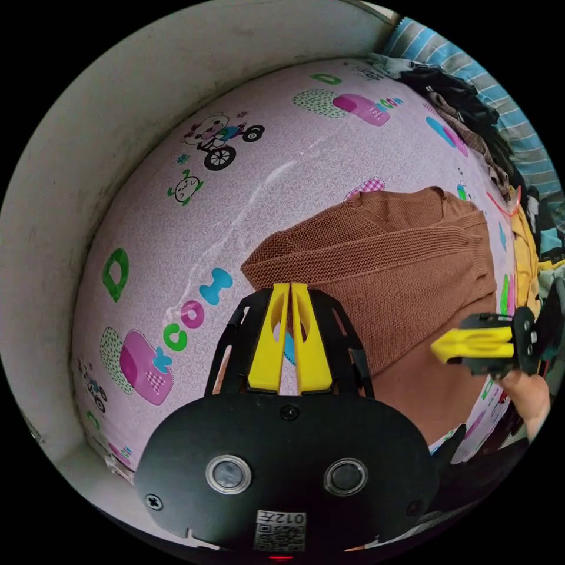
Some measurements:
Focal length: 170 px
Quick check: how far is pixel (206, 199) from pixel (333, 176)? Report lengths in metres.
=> About 0.192 meters
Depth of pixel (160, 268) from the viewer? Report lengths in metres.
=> About 0.210 meters
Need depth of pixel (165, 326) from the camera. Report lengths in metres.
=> About 0.210 meters
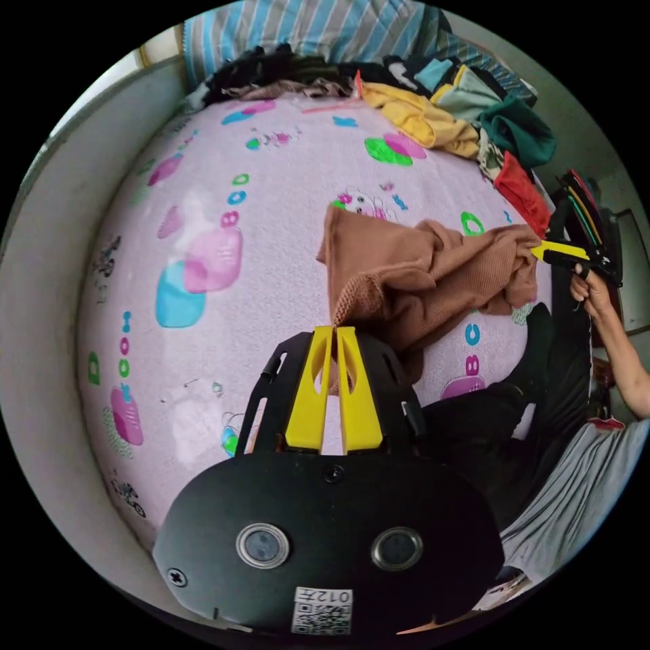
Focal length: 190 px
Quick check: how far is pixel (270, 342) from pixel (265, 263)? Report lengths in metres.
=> About 0.139 meters
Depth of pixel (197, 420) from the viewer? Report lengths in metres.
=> About 0.280 meters
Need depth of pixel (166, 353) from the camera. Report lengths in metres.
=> About 0.285 meters
